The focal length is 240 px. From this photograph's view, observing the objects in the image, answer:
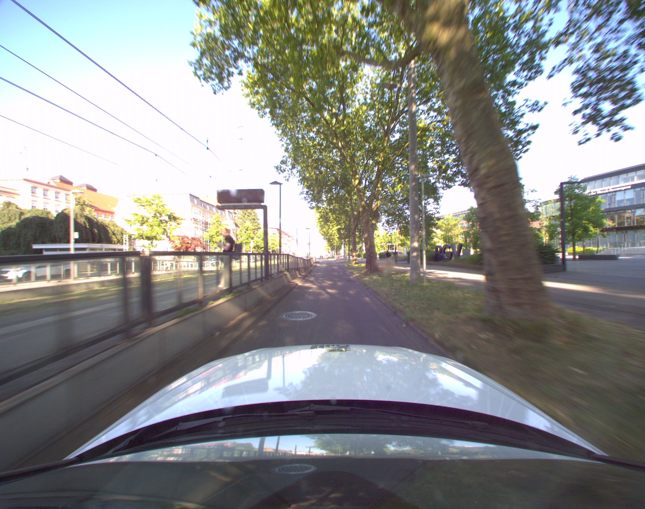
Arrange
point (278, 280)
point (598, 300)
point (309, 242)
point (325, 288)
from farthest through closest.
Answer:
1. point (309, 242)
2. point (325, 288)
3. point (278, 280)
4. point (598, 300)

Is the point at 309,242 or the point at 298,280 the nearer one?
the point at 298,280

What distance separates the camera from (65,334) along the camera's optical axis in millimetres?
2047

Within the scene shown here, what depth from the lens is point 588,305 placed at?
210 inches

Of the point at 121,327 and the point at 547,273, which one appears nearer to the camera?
the point at 121,327

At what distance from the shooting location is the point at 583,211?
21970 mm

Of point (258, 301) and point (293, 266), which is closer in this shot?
point (258, 301)

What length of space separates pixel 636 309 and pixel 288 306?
25.4 ft

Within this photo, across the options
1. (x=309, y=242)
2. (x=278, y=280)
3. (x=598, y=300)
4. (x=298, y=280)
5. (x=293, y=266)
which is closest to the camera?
(x=598, y=300)

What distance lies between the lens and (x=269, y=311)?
647 centimetres

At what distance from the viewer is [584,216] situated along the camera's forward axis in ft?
69.6

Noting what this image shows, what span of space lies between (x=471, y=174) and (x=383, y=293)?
17.6 ft

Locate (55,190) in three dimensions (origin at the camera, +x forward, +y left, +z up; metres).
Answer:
(68.21, 76.89, 17.64)

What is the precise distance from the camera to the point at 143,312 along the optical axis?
9.40ft

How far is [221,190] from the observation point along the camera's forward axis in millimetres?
8543

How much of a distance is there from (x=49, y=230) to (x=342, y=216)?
133ft

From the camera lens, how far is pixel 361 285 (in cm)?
1259

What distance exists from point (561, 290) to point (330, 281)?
9989 mm

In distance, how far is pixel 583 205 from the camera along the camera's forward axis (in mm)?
21685

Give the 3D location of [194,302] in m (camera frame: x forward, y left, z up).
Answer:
(3.94, 2.16, -0.80)

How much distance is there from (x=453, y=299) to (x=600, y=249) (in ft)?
189

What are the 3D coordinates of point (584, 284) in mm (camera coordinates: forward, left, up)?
(8220, -8761, -1048)

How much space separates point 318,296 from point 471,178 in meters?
6.41
